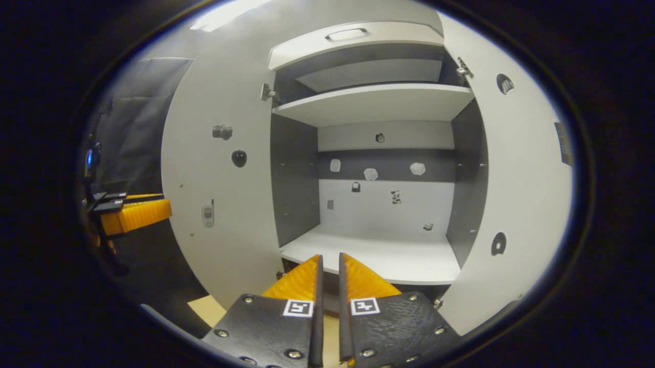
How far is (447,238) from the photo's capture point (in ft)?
1.39

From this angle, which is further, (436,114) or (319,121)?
(319,121)

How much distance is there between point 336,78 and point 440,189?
56.9 centimetres

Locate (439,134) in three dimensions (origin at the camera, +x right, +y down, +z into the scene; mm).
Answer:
(358, -198, 415)

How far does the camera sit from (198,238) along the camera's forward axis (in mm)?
233

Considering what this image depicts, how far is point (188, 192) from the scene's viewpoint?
22.0 centimetres

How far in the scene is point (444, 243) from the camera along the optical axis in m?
0.40

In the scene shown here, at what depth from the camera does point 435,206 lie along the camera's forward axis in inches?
18.29

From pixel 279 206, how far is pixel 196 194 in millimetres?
256

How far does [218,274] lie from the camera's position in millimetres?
259

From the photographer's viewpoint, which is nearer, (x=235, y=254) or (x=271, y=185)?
(x=235, y=254)

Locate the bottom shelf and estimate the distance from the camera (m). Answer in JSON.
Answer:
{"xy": [389, 255], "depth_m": 0.403}

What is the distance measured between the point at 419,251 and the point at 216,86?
715mm

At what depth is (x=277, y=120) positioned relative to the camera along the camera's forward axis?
1.390ft

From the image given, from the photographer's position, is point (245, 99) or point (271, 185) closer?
point (245, 99)

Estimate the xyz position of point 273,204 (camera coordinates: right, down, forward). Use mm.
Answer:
(-156, 54, 440)

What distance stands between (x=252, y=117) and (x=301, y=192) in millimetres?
325

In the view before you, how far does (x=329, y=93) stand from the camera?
1.036 ft
